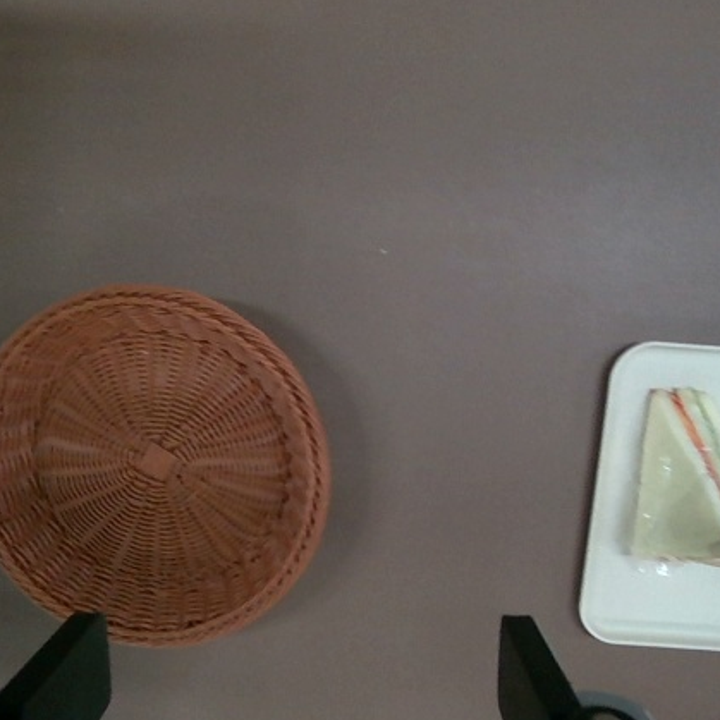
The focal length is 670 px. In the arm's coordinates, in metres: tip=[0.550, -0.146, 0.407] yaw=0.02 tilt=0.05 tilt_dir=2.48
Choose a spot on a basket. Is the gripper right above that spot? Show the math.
Basket: at (148, 463)
Spot straight below the gripper: (359, 408)
Error right in the image ≈ -0.178 m
Error up in the image ≈ -0.044 m
Image right, in the arm's axes = (cos(yaw), sin(yaw)) = (cos(0.02), sin(0.02)) = (1.000, 0.020)
Image up, in the arm's axes = (-sin(yaw), cos(yaw)) = (-0.020, 1.000)
Move = error right × image right + error up × image up = -0.178 × (1.000, 0.020) + (-0.044) × (-0.020, 1.000) = (-0.177, -0.048) m
New position = tip + move = (0.550, -0.146) + (-0.177, -0.048) = (0.373, -0.194) m
Length of the move = √((-0.177)² + (-0.048)²) = 0.183 m
Lined up (within 0.02 m)? 0.183 ≥ 0.02, so no
